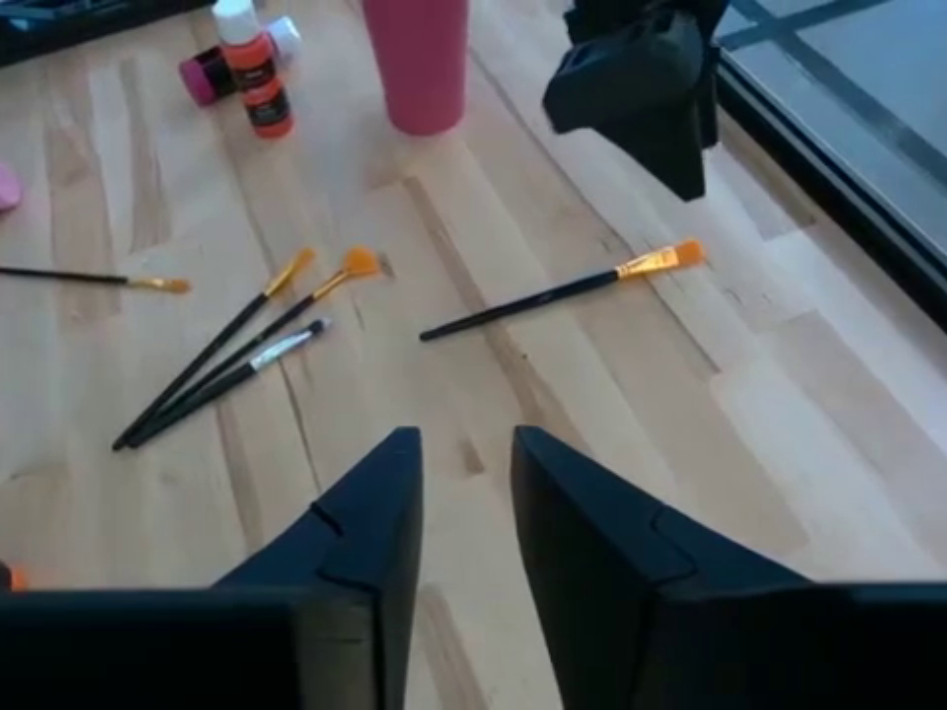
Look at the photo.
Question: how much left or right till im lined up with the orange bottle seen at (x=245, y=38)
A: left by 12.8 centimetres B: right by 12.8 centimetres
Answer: A

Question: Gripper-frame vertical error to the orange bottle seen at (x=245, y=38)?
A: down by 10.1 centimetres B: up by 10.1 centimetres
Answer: B

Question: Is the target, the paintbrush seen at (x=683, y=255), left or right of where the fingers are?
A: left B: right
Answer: B

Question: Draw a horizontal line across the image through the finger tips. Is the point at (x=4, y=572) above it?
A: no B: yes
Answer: A

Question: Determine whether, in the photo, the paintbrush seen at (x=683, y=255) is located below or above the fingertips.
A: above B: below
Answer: A

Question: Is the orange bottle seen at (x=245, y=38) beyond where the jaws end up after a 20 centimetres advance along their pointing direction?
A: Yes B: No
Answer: A

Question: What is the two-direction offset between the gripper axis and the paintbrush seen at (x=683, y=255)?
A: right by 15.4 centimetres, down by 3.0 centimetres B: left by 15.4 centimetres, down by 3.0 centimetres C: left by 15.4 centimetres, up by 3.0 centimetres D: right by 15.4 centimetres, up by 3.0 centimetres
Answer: A

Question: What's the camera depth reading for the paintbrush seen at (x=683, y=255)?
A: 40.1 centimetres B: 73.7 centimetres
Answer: A

